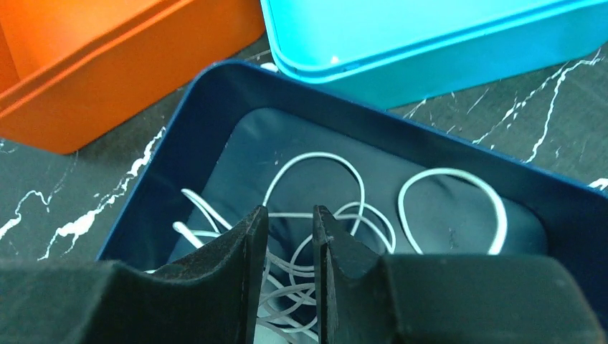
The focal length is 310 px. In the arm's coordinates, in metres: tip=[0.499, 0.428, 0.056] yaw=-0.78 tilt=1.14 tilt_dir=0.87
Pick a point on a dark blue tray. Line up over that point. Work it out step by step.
Dark blue tray: pixel (168, 178)
Going straight down, the gripper lands at: (298, 218)
Gap right in the picture ≈ -0.057 m
Gap up in the picture ≈ 0.017 m
Picture right, in the arm's axes = (cos(yaw), sin(yaw)) = (cos(-0.78), sin(-0.78)) = (0.711, -0.703)
Picture up, in the arm's axes = (-sin(yaw), cos(yaw)) = (0.703, 0.711)
Move = gap right * picture right + gap up * picture up = -0.057 * (0.711, -0.703) + 0.017 * (0.703, 0.711) = (-0.029, 0.052) m
New position = tip + move = (0.499, 0.428) + (-0.029, 0.052) = (0.470, 0.480) m
Distance to move = sqrt((-0.029)^2 + 0.052^2) = 0.060 m
Lined up before the move (within 0.02 m)? 0.060 >= 0.02, so no
